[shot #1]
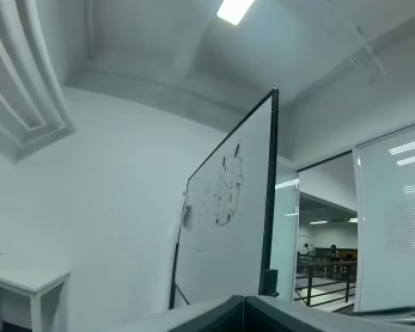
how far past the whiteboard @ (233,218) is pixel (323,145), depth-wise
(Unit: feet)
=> 5.4
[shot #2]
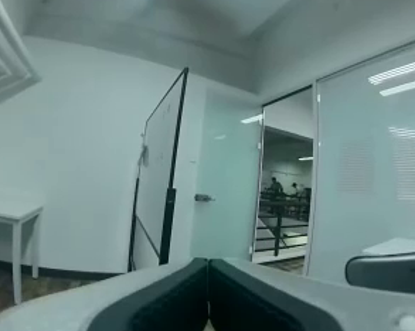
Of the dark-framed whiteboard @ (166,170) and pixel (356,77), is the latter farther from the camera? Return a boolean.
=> True
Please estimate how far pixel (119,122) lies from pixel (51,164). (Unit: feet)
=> 2.8
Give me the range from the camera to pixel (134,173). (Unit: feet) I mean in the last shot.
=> 7.4
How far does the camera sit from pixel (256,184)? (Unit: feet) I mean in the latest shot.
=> 9.5
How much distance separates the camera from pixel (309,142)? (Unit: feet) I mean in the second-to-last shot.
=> 8.1
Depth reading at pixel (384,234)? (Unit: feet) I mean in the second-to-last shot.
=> 3.6
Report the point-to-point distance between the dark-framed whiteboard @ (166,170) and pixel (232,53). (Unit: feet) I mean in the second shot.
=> 8.9
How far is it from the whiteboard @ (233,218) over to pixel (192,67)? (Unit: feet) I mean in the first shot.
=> 8.7
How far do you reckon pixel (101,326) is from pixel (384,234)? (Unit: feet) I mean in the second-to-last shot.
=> 9.3
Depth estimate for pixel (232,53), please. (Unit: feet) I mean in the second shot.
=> 9.8
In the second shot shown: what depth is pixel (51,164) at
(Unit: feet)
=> 6.3
